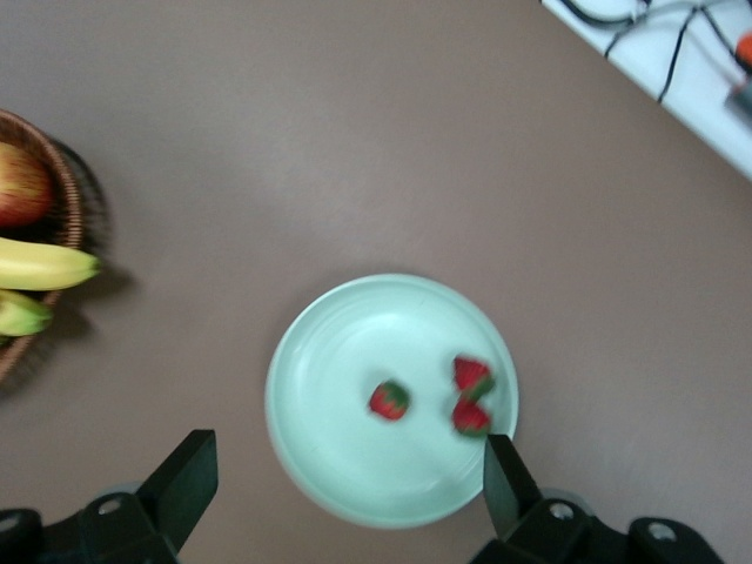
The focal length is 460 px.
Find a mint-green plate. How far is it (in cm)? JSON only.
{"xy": [374, 470], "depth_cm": 38.1}
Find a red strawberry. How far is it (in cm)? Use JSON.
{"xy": [390, 398], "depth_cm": 35.5}
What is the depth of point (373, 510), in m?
0.367
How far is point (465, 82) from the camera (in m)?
0.384
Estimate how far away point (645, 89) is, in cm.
37.0
